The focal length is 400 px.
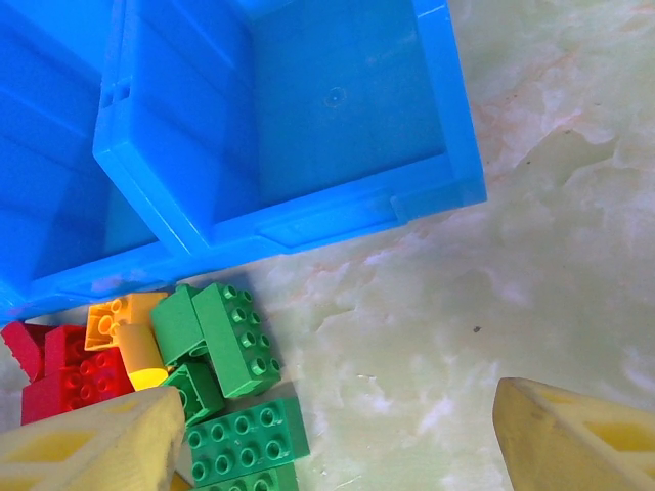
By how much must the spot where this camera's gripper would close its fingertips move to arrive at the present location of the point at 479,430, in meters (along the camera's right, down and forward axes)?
(0.069, 0.051, 0.095)

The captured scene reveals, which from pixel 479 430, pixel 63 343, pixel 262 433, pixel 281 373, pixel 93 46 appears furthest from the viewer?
pixel 93 46

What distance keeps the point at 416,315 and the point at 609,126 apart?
0.141 meters

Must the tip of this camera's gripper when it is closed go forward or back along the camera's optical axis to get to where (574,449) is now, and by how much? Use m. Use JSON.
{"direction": "back", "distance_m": 0.029}

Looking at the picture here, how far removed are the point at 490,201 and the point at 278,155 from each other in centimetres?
14.5

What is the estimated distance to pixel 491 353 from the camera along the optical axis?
0.641 feet

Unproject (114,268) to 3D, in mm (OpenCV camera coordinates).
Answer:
(-132, 14, 242)

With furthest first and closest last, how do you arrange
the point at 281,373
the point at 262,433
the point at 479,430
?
the point at 281,373 → the point at 262,433 → the point at 479,430

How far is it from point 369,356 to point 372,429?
37mm

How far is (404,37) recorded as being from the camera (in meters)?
0.269

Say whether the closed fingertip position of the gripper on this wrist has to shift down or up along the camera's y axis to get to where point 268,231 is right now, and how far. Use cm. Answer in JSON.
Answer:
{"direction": "up", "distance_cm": 4.4}

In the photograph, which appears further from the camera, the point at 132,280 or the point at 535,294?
the point at 132,280

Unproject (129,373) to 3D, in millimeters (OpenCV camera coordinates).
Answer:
(-109, 70, 215)

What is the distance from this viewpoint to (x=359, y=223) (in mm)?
208

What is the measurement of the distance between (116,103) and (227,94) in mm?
102

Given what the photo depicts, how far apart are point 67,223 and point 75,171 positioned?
4.8 cm

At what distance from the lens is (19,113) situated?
0.297 metres

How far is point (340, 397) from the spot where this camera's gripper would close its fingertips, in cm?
13.4

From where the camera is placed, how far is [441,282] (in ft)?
0.706

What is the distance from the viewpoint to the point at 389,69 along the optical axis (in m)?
0.267

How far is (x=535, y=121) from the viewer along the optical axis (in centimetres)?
22.0

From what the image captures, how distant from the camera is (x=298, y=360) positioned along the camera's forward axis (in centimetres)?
23.5

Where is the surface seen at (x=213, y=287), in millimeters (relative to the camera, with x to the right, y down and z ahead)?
(-69, 25, 236)

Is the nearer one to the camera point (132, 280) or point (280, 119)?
point (132, 280)

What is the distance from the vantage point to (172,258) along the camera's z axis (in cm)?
22.4

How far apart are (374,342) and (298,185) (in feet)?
0.377

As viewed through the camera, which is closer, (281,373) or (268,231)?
(268,231)
